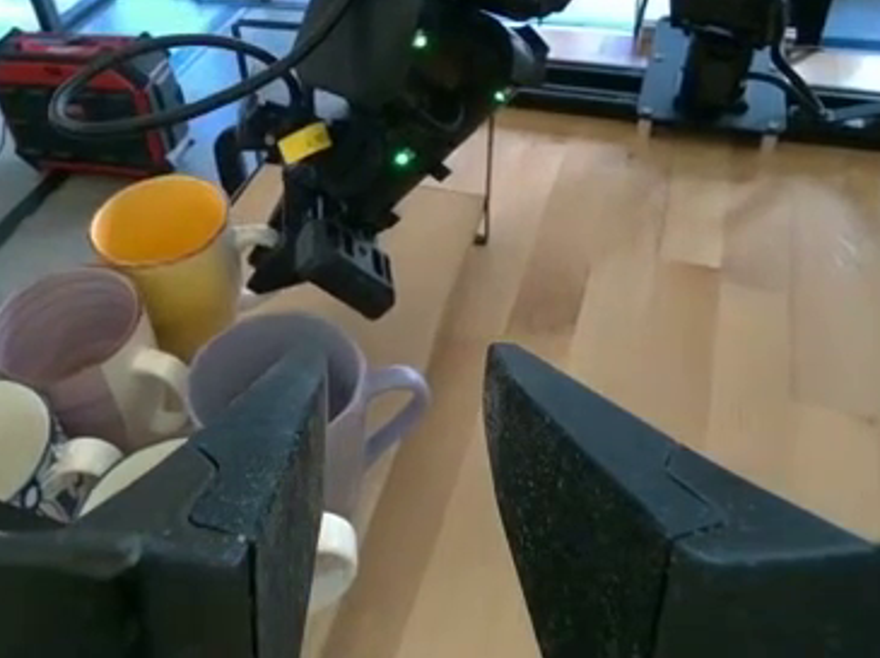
Operator: Looking from the camera, where would a wedge on the yellower mug near 165,237 stop it from drifting sideways into the handle near 396,377, right or left?
Robot: right
Operator: Would at least one of these be false in the camera view: 'the lavender mug near 239,353 is left of the gripper', 'the gripper is right of the lavender mug near 239,353'?
Robot: no
Operator: To wedge a folded napkin into the gap between the yellower mug near 165,237 and the handle near 396,377, which side of the handle near 396,377 should it go against, from the camera's view: right or left?
Robot: left
Operator: If the gripper must avoid moving toward the lavender mug near 239,353, should it shift right or left in the camera image?
Robot: right
Operator: If the robot must leave behind whichever item appears nearer the bottom of the photo, which of the yellower mug near 165,237 or the lavender mug near 239,353 does it take?
Robot: the yellower mug
